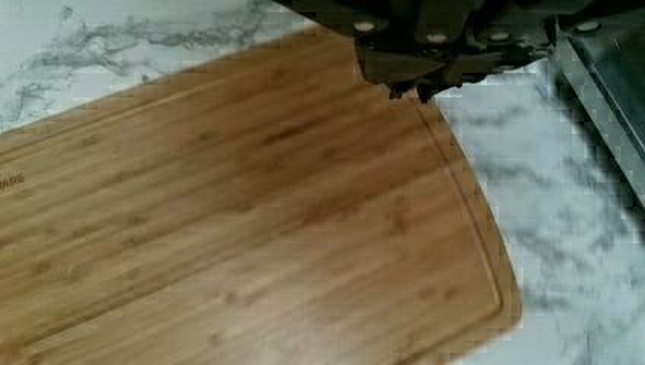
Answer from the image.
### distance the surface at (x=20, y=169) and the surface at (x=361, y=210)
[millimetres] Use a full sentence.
The Euclidean distance from the surface at (x=20, y=169) to the surface at (x=361, y=210) measures 265 mm.

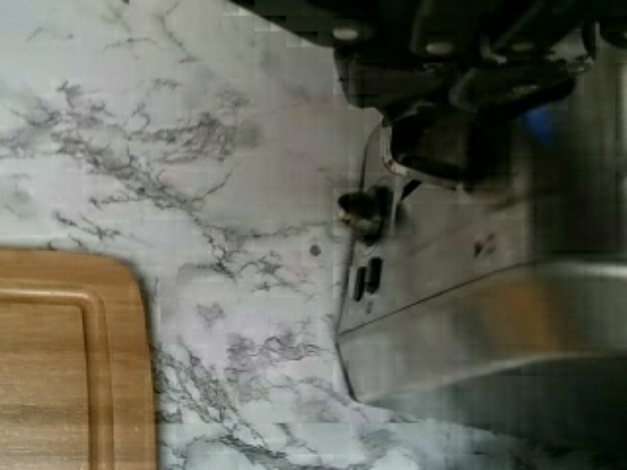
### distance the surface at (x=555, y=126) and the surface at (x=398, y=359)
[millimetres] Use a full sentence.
The Euclidean distance from the surface at (x=555, y=126) to the surface at (x=398, y=359) measures 102 mm.

